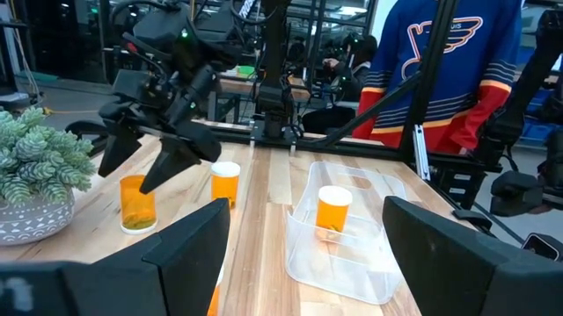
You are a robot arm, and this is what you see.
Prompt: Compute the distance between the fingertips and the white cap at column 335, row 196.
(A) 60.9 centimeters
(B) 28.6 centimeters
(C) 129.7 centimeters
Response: B

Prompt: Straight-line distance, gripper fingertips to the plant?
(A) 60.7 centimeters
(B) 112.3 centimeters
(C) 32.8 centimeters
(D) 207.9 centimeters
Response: C

